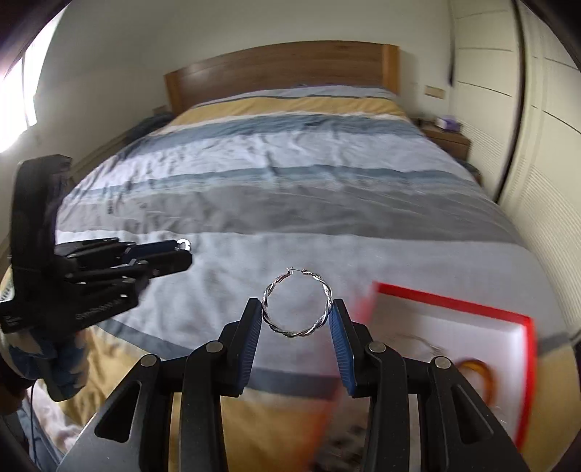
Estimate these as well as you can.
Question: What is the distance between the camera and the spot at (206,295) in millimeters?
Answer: I'd estimate 251 millimetres.

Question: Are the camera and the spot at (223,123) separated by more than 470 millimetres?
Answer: yes

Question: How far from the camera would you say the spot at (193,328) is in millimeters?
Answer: The spot at (193,328) sits about 219 millimetres away.

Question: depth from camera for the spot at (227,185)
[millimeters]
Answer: Depth: 454 millimetres.

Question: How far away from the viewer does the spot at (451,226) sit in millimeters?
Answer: 303 millimetres, roughly.

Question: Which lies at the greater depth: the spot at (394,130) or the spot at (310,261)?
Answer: The spot at (394,130), I'd say.

